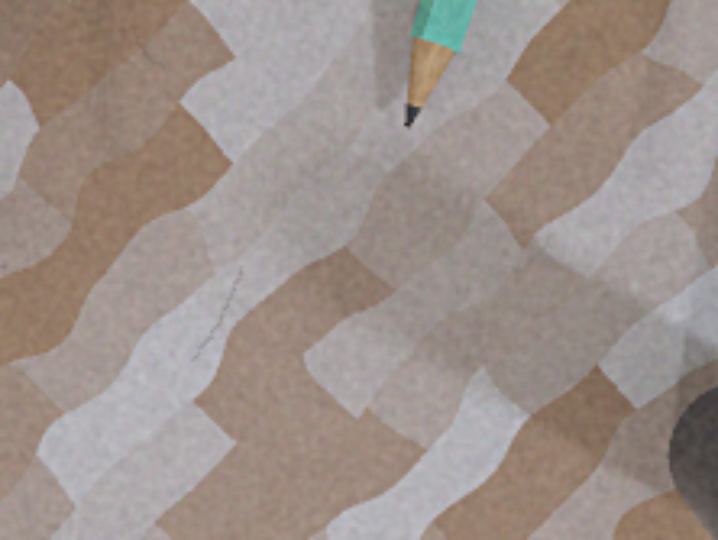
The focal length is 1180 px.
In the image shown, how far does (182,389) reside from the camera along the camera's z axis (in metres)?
0.254

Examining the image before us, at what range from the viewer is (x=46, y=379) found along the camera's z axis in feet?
0.838

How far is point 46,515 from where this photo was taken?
0.848 ft

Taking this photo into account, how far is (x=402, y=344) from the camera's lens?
0.251 meters

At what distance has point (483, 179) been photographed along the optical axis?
0.811 ft

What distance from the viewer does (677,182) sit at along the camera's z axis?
0.245 m

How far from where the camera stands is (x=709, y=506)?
21.6 cm

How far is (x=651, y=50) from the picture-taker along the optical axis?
243 millimetres
